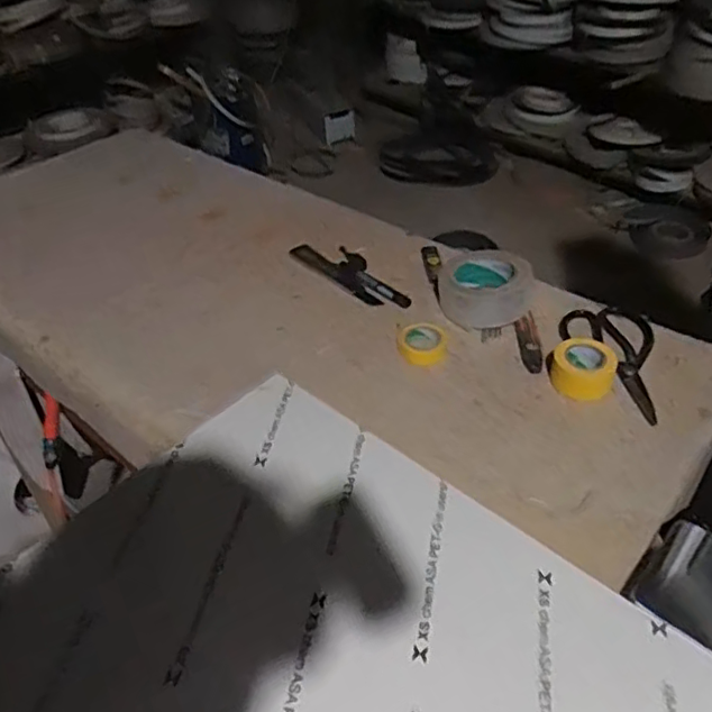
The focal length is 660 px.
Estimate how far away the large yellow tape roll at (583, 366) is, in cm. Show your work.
Opposite edges: (549, 369), (616, 369)
True size parallel to the image plane ≈ 7.5 cm
Apparent size = 616 - 549 = 67 px
Distance = focal length * true size / apparent size = 660 * 7.5 / 67 = 73.9 cm
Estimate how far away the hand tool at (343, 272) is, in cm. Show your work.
Opposite edges: (306, 244), (407, 308)
True size parallel to the image plane ≈ 16.6 cm
Apparent size = sqrt((407 - 306)^2 + (308 - 244)^2) = 120 px
Distance = focal length * true size / apparent size = 660 * 16.6 / 120 = 91.3 cm
